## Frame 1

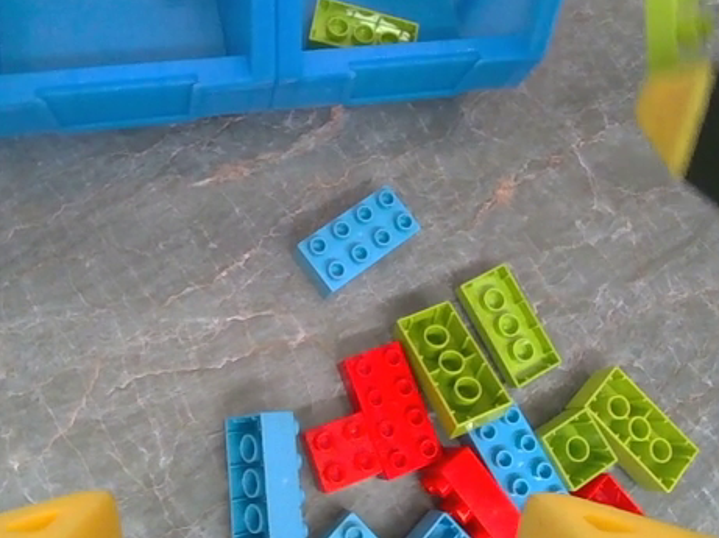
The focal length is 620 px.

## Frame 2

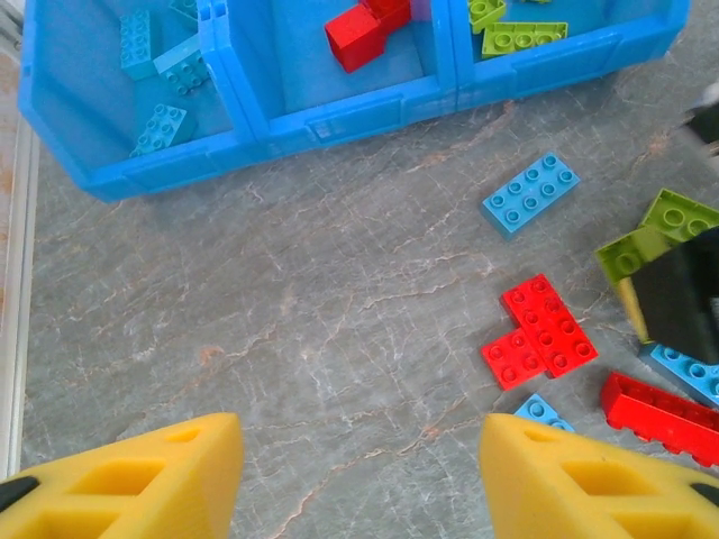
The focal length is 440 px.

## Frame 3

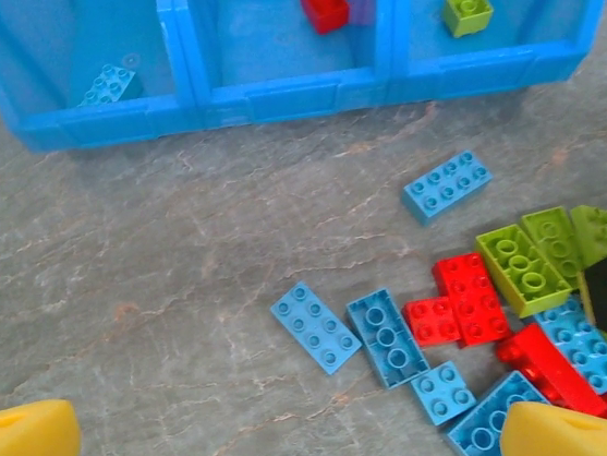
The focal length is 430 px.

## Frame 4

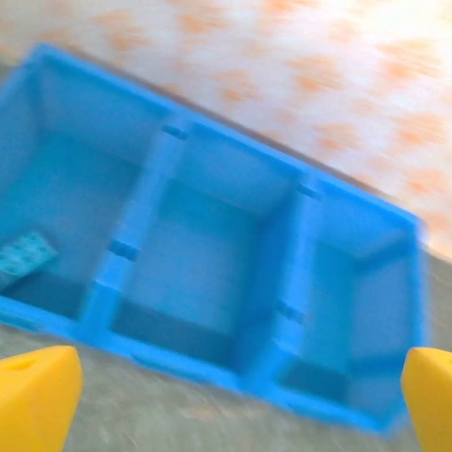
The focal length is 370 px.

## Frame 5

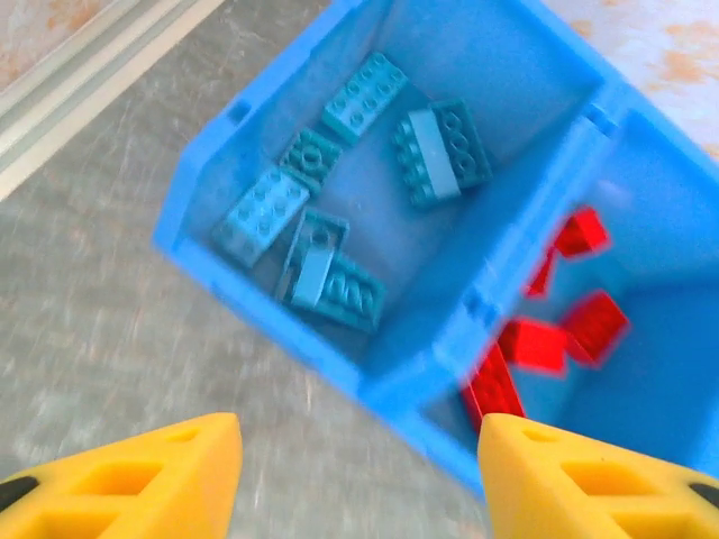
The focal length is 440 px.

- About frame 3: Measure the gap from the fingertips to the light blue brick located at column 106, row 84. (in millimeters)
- 391 millimeters
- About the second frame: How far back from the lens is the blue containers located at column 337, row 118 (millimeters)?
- 328 millimeters
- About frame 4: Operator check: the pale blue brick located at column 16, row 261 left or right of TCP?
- left
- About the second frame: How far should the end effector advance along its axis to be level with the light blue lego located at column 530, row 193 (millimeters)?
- 243 millimeters
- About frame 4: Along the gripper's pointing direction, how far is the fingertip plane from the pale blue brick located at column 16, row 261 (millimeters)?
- 224 millimeters
